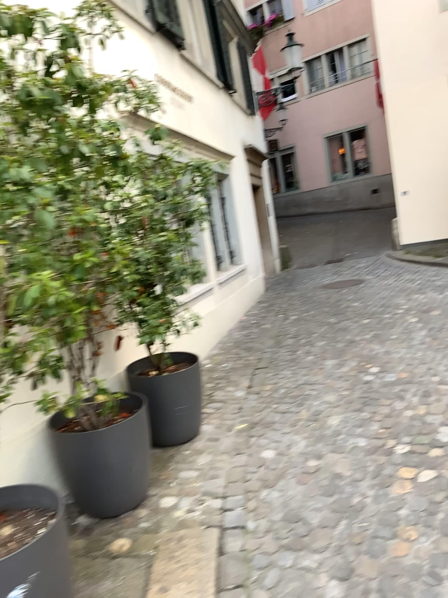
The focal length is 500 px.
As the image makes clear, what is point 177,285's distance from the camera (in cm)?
303

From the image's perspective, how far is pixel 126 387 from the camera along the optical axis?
3180 mm

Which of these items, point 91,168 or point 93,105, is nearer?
point 93,105

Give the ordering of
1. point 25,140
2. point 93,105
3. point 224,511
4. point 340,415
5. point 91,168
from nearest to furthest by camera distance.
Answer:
1. point 25,140
2. point 93,105
3. point 91,168
4. point 224,511
5. point 340,415

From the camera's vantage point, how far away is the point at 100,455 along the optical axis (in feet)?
8.43

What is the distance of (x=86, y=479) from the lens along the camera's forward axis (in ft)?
8.52

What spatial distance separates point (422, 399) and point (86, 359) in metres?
2.30

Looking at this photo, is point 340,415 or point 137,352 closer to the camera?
point 340,415

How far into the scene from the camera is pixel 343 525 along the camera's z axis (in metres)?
2.33

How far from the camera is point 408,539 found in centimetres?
218

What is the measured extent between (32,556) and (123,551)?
80 centimetres

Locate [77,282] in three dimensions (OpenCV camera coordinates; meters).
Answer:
(-0.63, -0.06, 2.11)

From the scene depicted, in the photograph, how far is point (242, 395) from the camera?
4.18 m

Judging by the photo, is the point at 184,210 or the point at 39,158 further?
the point at 184,210

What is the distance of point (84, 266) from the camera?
2.09 m

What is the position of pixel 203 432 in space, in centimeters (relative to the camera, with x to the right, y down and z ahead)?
(-16, 96, 357)

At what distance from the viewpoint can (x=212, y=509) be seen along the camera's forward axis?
2.63m

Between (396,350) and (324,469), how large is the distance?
2099 mm

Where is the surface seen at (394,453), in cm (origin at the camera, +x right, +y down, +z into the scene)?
(97, 89, 287)

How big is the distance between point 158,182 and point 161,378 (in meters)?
1.30

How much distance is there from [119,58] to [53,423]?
3.52 meters

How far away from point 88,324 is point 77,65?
1.38m

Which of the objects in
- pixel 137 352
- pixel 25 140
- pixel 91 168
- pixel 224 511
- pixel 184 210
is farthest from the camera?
pixel 137 352
